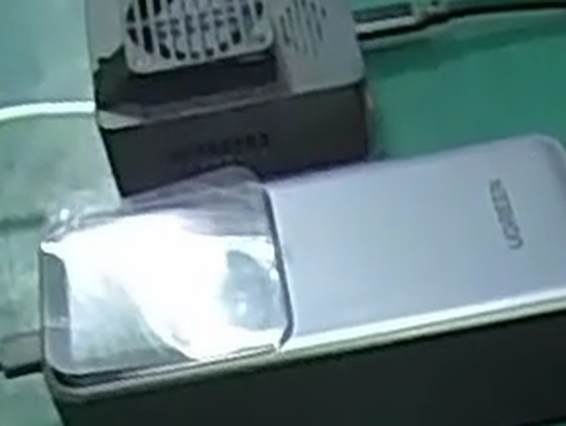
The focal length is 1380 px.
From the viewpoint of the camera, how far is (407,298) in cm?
30.7

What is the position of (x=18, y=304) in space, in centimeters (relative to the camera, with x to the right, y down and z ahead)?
(-7.3, 2.5, 38.1)

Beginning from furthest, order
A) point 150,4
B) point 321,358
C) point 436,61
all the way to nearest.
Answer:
point 436,61, point 150,4, point 321,358

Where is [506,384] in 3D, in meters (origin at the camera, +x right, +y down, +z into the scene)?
(0.053, 0.040, 0.323)

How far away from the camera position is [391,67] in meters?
0.426

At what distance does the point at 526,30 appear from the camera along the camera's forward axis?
425 millimetres

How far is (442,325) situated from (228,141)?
0.104 m

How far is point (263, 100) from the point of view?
1.243 feet

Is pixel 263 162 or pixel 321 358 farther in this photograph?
pixel 263 162

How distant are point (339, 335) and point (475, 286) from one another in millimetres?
32

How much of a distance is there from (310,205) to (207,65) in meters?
0.067

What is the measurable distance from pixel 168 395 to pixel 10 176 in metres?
0.136

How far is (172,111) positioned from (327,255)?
0.276ft

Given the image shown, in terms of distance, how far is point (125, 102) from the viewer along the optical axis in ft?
1.247

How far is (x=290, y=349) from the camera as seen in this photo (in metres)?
0.306

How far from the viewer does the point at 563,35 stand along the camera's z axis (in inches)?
16.73

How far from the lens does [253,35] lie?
0.376 metres

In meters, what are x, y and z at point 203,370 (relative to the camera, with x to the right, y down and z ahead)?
(-0.017, 0.035, 0.303)

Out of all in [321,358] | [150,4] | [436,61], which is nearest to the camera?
[321,358]

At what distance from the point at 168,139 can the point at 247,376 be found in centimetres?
9.8

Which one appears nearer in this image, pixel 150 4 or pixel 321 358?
pixel 321 358

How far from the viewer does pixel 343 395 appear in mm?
319
